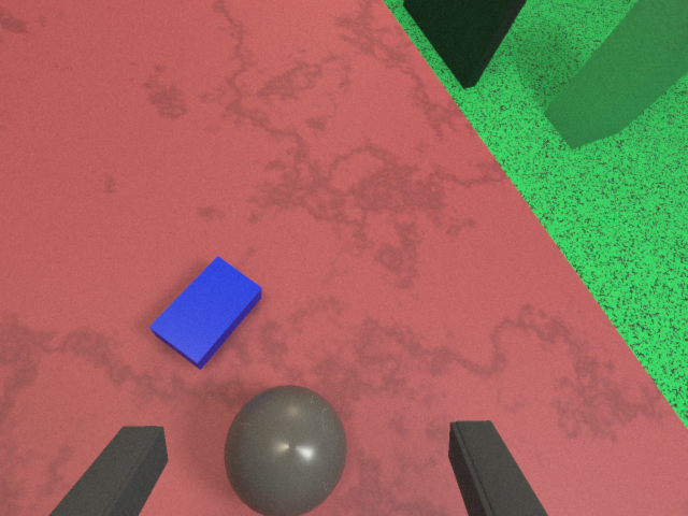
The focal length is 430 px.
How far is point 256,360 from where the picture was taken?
291mm

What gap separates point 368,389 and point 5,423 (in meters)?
0.217

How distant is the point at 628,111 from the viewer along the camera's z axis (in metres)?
1.404

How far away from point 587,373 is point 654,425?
0.061 meters

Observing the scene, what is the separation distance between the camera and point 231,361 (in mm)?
288

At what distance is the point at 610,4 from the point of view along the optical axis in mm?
1962

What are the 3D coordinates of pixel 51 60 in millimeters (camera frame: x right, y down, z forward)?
(-246, -166, 362)

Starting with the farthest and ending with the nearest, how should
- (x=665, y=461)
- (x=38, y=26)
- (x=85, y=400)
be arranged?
(x=38, y=26)
(x=665, y=461)
(x=85, y=400)

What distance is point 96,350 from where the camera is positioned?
274mm

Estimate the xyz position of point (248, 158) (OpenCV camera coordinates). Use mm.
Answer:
(-80, -83, 360)

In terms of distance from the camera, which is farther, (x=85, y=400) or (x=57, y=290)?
(x=57, y=290)

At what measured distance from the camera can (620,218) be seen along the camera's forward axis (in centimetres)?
139.9

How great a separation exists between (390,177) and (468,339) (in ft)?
0.500

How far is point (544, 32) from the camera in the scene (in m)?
1.762

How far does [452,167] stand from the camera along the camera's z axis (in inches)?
15.80

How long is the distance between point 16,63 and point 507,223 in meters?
0.436

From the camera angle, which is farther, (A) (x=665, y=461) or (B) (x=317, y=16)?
(B) (x=317, y=16)
